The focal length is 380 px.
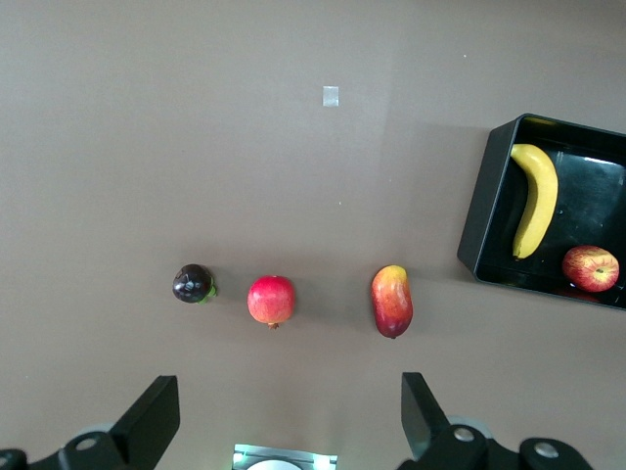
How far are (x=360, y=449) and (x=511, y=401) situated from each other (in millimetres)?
295

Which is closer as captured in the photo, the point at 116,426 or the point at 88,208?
the point at 116,426

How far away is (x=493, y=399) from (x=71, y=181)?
2.725 ft

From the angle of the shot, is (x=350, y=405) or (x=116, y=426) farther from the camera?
(x=350, y=405)

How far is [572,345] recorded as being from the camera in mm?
673

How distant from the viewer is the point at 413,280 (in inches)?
25.61

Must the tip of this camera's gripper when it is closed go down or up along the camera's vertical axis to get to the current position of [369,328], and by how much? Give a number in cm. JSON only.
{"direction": "down", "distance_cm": 9.5}

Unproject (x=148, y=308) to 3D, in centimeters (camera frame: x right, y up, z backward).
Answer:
(-29.4, -12.2, -66.2)

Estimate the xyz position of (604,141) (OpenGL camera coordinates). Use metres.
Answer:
(0.423, 0.143, -0.549)

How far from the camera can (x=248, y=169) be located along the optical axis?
61.4 centimetres

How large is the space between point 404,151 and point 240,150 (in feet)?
0.865

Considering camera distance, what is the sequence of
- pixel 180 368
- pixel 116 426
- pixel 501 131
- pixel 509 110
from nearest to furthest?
pixel 116 426, pixel 501 131, pixel 509 110, pixel 180 368

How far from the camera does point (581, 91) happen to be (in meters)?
0.591

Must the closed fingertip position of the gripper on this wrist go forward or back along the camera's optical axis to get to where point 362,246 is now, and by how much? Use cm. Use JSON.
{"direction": "forward", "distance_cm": 47.4}

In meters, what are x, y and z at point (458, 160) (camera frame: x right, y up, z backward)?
(0.230, 0.128, -0.612)

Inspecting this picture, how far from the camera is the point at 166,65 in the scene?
22.95 inches

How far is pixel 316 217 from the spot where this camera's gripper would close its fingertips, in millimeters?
475

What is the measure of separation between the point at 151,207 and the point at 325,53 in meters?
0.373

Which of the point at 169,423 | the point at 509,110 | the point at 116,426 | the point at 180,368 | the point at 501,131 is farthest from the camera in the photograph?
the point at 180,368

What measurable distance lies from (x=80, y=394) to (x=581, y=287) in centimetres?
88.8

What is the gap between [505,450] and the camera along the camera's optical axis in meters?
0.106

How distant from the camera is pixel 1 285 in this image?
654 mm

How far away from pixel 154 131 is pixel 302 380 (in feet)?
1.626

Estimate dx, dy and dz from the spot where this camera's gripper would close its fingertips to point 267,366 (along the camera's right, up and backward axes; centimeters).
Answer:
(-7.7, -16.7, -51.8)

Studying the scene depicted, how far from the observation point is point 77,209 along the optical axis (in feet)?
2.060

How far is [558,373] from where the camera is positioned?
68.4 centimetres

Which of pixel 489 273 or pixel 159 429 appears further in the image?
pixel 489 273
